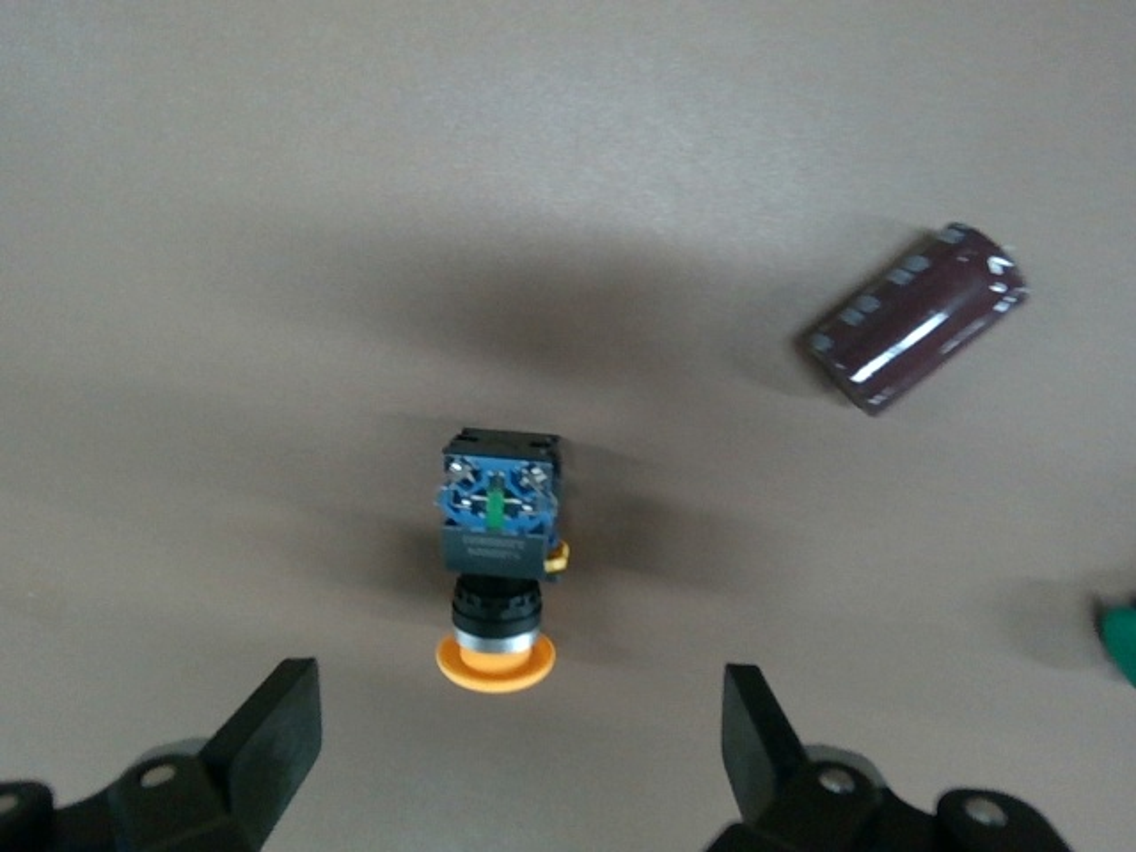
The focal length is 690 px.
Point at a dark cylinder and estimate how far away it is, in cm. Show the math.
Position in the image: (915, 318)
Edge pixels: (881, 271), (948, 358)
Size in the image = √((948 - 881)² + (358 - 271)²) = 110 px
Actual size ≈ 3.1 cm
Depth = focal length · actual size / size in the image = 690 · 3.1 / 110 = 19.4 cm
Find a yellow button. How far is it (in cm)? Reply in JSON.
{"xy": [496, 552], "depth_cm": 20.8}
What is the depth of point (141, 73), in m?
0.200
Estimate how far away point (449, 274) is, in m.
0.212
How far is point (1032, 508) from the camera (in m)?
0.222
